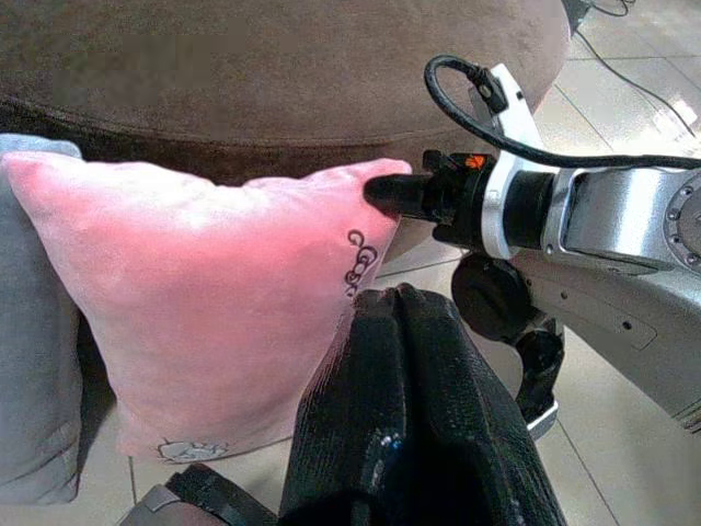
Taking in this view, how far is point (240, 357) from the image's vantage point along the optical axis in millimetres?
346

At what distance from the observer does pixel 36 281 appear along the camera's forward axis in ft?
1.024

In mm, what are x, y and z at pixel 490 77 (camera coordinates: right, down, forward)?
(78, -110, 258)

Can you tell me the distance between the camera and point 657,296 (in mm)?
258

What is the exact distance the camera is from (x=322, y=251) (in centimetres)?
31.2

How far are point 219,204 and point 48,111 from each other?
140mm

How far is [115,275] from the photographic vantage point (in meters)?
0.280

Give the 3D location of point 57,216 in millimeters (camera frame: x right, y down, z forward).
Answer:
(-180, -30, 264)

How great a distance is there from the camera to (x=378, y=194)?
31.2 cm

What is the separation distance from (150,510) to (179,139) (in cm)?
24.4

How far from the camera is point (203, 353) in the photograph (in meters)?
0.335

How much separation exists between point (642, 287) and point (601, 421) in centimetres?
52.7

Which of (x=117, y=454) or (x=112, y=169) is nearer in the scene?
(x=112, y=169)

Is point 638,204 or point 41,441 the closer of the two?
point 638,204

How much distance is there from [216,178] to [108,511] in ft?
1.225

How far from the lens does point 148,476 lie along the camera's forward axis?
491mm

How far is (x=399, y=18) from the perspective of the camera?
0.391 meters

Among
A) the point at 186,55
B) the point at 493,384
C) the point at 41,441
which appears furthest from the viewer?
the point at 41,441

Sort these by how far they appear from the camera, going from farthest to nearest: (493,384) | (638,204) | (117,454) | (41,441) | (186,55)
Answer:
(117,454) → (41,441) → (186,55) → (638,204) → (493,384)

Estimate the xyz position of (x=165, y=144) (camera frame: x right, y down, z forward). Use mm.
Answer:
(-139, -89, 322)

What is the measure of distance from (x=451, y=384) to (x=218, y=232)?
0.245 m

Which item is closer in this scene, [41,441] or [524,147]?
[524,147]

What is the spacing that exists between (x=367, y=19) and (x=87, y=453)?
1.726 ft
